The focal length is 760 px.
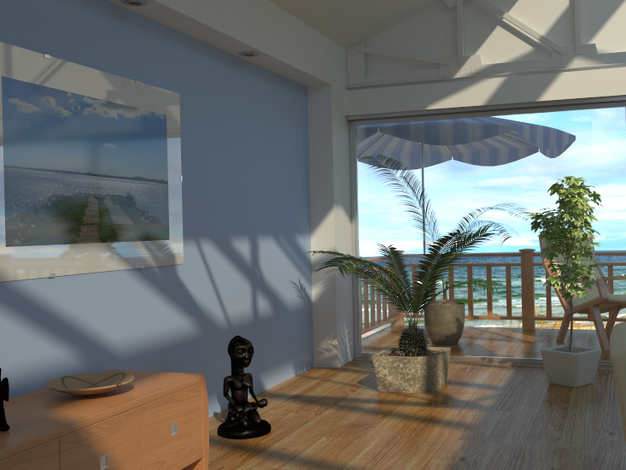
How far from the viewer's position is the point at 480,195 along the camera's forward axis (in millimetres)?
5870

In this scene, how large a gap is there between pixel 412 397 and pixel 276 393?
0.92 m

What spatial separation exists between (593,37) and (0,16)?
4.17 meters

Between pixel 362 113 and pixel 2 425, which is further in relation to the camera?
pixel 362 113

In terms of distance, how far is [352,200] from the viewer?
625 cm

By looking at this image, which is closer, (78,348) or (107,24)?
(78,348)

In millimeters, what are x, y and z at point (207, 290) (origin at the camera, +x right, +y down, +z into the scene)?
(-613, 328, 4481)

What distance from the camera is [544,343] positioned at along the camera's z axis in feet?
18.7

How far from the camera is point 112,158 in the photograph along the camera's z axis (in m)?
3.66

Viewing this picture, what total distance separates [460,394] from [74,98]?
2947 millimetres

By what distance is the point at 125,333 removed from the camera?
3751mm

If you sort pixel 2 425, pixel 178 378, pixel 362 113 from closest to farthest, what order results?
pixel 2 425 → pixel 178 378 → pixel 362 113

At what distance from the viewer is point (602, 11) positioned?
5.48 m

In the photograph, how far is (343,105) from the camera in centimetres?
613

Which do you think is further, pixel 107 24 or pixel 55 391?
pixel 107 24

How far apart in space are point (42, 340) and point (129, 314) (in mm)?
599

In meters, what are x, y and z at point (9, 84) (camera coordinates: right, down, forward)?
(-1.20, -0.60, 3.07)

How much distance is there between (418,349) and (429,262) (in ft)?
2.04

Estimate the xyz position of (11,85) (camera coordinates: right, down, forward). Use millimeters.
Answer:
(-1196, -596, 3077)

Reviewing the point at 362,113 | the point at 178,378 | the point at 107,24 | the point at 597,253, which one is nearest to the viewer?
the point at 178,378

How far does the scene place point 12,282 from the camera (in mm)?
3077

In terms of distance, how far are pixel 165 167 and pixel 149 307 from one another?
29.2 inches

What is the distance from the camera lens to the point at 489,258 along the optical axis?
5.85 metres
